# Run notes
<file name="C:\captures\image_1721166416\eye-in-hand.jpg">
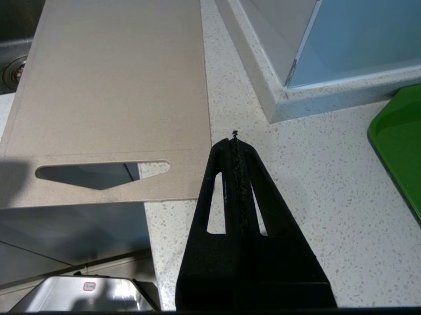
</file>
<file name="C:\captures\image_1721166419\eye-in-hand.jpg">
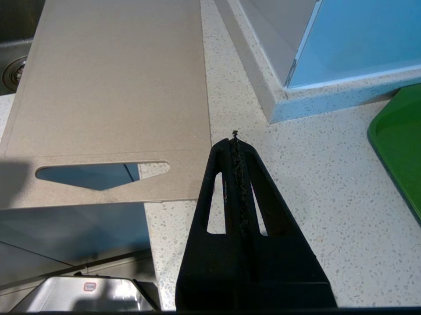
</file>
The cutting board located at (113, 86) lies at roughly 37.9 cm from the camera.
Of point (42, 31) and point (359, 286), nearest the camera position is point (359, 286).
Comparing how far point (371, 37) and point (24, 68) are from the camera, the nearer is point (371, 37).
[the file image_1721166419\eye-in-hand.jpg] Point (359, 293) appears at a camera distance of 27.2 cm.
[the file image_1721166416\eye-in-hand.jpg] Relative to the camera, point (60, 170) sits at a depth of 32.9 cm.
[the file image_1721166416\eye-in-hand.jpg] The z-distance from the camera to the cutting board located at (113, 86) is 37.9 cm.
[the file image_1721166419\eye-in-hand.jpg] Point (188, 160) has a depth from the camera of 33.1 cm.
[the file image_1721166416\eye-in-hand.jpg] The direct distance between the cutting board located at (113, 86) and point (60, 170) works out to 13.0 cm.
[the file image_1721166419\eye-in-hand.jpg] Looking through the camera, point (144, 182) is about 31.8 cm away.
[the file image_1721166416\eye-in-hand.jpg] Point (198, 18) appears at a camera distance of 44.8 cm.
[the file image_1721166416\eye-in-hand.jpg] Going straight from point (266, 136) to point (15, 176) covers 29.9 cm.
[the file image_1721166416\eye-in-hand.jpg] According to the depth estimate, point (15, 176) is 31.6 cm from the camera.
